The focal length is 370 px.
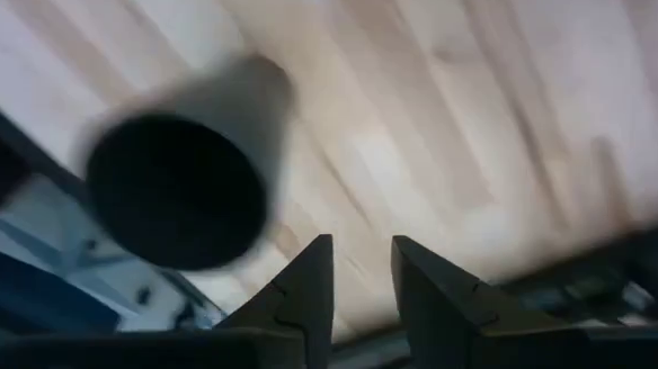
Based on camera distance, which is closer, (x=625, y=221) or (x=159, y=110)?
(x=159, y=110)

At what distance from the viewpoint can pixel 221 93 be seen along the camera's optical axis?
0.161m

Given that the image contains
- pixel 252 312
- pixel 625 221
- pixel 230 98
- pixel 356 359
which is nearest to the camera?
pixel 252 312

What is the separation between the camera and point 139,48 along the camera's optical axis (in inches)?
9.52

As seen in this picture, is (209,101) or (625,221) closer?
(209,101)

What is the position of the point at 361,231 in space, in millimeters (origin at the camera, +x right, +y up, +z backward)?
(28, -40, -311)

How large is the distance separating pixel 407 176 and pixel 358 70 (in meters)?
0.089

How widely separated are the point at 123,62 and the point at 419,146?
0.694ft

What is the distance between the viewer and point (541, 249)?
31.3 centimetres

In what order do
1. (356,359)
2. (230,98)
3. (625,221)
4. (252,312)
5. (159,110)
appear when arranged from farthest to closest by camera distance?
(356,359) > (625,221) > (230,98) > (159,110) > (252,312)

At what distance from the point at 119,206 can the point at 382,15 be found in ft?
0.585

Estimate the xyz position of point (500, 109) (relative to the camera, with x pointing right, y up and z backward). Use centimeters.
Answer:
(11.8, 5.2, -25.0)

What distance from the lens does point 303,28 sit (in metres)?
0.230

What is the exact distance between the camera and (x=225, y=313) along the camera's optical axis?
377mm

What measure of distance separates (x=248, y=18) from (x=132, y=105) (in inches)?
4.19

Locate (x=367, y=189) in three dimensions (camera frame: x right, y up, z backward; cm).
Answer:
(3.1, -0.4, -28.9)

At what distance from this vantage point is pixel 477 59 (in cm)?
23.3

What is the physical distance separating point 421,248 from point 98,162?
5.10 inches

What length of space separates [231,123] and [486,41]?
0.174 meters

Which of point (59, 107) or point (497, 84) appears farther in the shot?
point (59, 107)

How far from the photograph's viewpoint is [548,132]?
0.256 m

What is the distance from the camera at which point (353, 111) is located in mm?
256

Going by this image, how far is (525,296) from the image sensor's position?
334 millimetres
